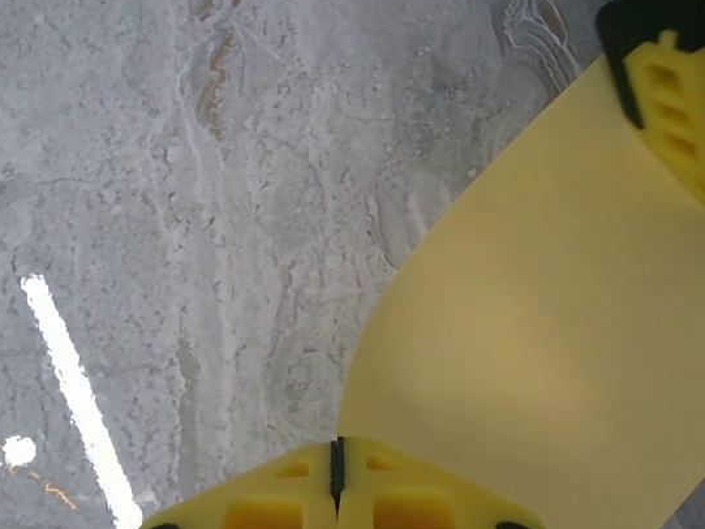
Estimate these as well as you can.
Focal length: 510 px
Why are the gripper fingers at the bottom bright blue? They aren't blue; they're yellow.
distance camera point (x=51, y=137) 5.6 inches
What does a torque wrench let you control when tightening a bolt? How much turning force is applied
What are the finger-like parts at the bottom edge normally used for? They close together to grip and hold objects.
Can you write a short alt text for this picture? Yellow gripper fingers and a smooth, curved-edged yellow surface above grey, stone-patterned flooring or countertop.
Distance of the curved sheet at pixel (x=538, y=327) from the lens? 5.2 inches
How distant is the curved sheet at pixel (x=538, y=327) from point (x=51, y=137)? 5.7 inches
